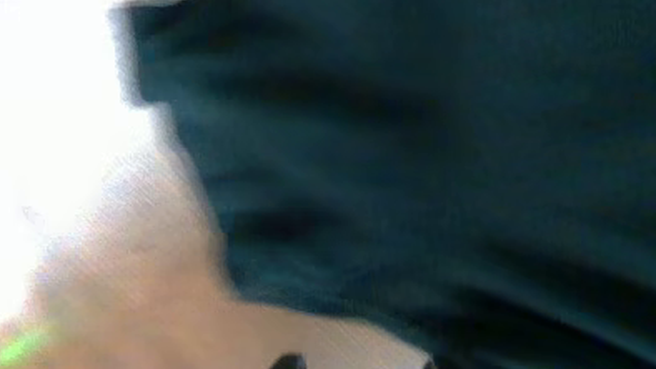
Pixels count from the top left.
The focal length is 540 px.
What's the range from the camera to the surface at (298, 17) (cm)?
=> 18.5 centimetres.
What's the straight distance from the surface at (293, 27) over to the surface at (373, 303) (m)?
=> Around 0.102 metres, point to point.
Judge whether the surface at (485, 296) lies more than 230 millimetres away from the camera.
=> No
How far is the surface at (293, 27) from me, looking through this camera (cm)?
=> Roughly 18.6 centimetres from the viewpoint.
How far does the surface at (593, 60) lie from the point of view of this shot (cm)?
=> I'd estimate 15.1 centimetres.
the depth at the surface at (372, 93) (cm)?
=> Approximately 18.0 centimetres.
